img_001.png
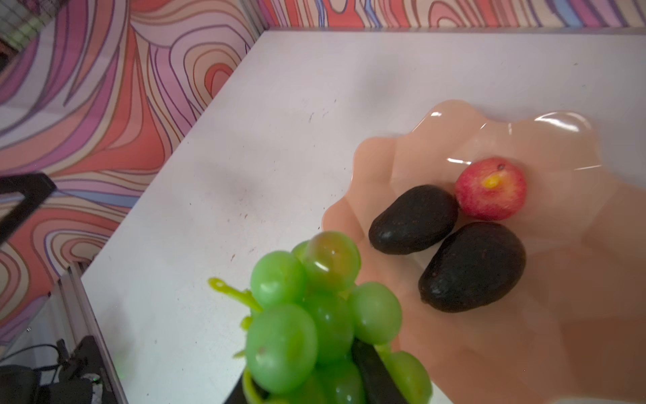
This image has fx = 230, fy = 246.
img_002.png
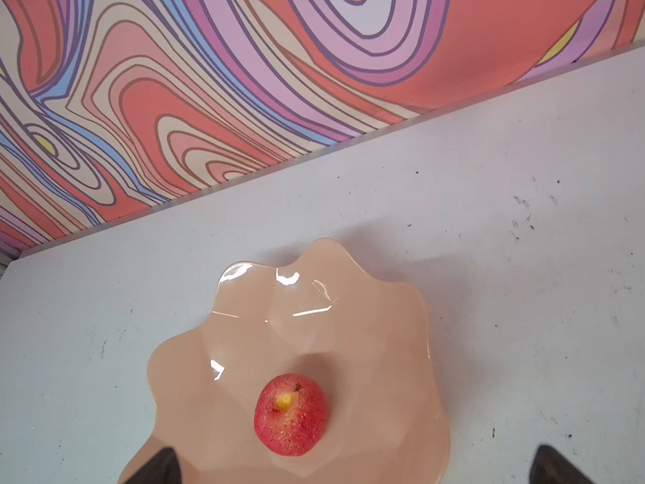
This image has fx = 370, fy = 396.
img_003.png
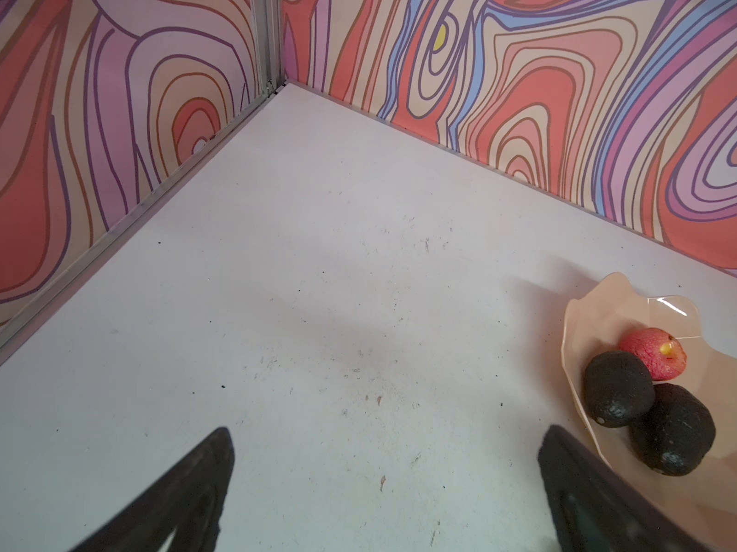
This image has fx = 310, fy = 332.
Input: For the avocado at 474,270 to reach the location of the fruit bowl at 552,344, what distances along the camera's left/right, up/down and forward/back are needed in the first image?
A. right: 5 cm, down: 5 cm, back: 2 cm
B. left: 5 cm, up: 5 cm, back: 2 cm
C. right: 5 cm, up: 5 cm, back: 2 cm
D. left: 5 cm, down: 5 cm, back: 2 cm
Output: A
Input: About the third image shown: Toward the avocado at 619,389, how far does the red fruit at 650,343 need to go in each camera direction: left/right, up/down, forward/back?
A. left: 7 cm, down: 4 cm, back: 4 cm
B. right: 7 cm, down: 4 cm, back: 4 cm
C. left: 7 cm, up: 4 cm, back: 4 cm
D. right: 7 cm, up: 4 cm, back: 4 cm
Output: A
